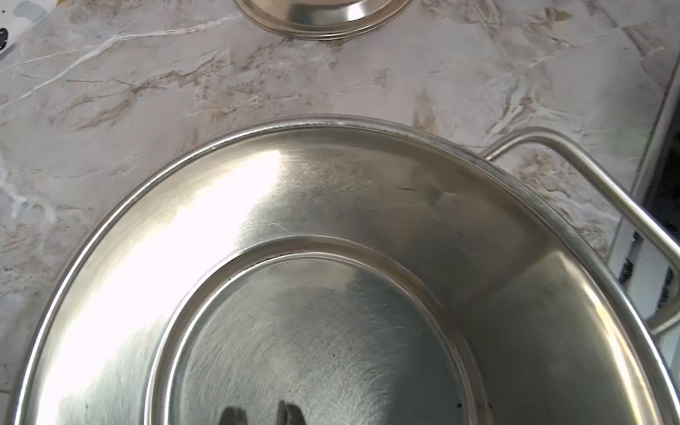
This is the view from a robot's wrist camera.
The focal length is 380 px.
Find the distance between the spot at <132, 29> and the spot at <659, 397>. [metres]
Approximately 0.564 m.
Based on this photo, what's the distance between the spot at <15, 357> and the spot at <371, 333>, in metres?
Approximately 0.310 m.
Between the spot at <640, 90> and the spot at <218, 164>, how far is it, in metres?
Approximately 0.469 m.
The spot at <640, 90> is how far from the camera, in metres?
Approximately 0.468 m.
